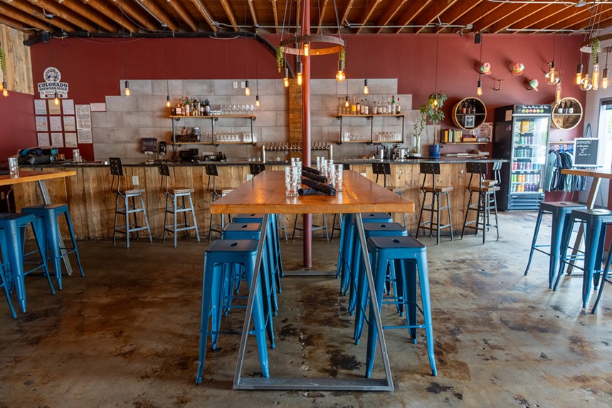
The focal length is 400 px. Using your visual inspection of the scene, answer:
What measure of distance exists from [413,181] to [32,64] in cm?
732

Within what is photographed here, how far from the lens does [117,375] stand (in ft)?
7.80

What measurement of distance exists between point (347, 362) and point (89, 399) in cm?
147

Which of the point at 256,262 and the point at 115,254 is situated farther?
the point at 115,254

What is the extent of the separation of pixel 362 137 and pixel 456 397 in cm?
623

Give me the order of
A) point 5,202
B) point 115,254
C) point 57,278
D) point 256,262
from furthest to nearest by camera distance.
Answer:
point 5,202 > point 115,254 > point 57,278 > point 256,262

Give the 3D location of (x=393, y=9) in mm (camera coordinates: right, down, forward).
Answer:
(1420, -3164, 6539)

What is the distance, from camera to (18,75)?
727cm

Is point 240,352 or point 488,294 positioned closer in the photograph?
point 240,352

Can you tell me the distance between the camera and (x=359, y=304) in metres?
2.59

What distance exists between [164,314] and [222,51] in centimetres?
592

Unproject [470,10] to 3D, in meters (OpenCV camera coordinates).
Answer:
(2.88, -3.38, 7.01)

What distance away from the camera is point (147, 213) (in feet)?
19.0

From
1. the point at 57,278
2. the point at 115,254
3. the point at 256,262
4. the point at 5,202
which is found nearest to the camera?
the point at 256,262

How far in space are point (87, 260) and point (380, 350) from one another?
12.3 ft

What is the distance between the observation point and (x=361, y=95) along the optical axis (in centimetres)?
790

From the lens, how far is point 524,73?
7973 mm

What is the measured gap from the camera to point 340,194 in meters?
2.51

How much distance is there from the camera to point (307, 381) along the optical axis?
226cm

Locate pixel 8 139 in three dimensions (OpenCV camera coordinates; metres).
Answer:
(-5.23, -1.14, 7.06)

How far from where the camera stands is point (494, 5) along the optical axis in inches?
253

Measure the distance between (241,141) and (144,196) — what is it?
2.51m

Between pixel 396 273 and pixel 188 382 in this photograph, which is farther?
pixel 396 273
